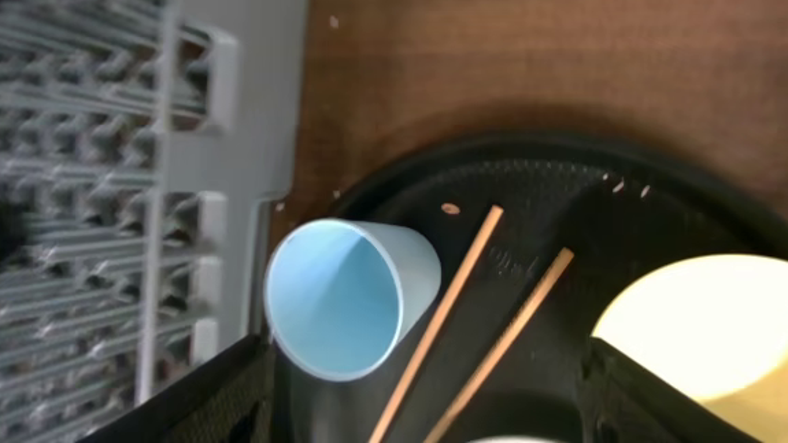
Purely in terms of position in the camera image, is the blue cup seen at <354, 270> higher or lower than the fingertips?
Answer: Higher
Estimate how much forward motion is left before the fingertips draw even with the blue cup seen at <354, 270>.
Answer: 16.2 cm
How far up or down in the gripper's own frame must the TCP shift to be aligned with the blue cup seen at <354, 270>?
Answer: 8.8 cm down
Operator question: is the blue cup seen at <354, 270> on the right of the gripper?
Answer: No
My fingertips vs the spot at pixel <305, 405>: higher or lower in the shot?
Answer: Higher
